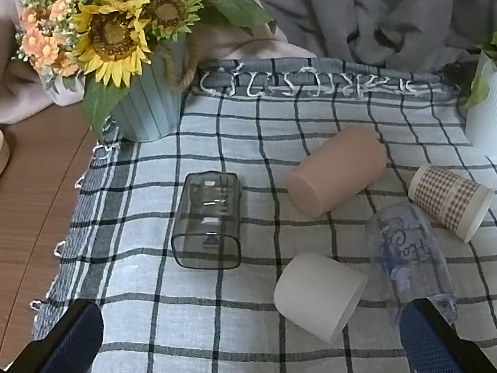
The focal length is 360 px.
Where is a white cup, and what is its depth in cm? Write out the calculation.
Position in the image: (319, 297)
Edges: (298, 325), (335, 261)
Apparent size = sqrt((335 - 298)^2 + (325 - 261)^2) = 74 px
Physical size: about 6.4 cm
Depth = focal length * physical size / apparent size = 360 * 6.4 / 74 = 31.1 cm
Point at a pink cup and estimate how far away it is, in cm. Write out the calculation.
Position in the image: (335, 171)
Edges: (292, 202), (378, 141)
Apparent size = sqrt((378 - 292)^2 + (202 - 141)^2) = 105 px
Physical size: about 12.5 cm
Depth = focal length * physical size / apparent size = 360 * 12.5 / 105 = 42.9 cm
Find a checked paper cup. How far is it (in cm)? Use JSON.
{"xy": [448, 201], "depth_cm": 37.1}
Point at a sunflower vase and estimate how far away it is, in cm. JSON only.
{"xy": [143, 92], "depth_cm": 44.7}
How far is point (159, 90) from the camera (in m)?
0.457
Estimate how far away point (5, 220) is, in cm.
42.3
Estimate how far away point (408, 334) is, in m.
0.101
